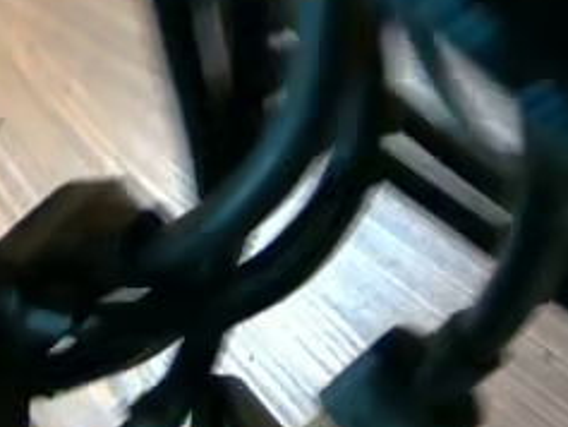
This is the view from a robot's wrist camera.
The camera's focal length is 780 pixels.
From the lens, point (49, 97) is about 16 in away.
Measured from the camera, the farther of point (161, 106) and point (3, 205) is point (3, 205).
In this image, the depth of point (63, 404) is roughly 17 in.
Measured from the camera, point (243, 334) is 13 in away.
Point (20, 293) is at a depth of 4 in.
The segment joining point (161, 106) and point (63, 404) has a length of 8 in.
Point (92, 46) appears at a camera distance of 15 in.
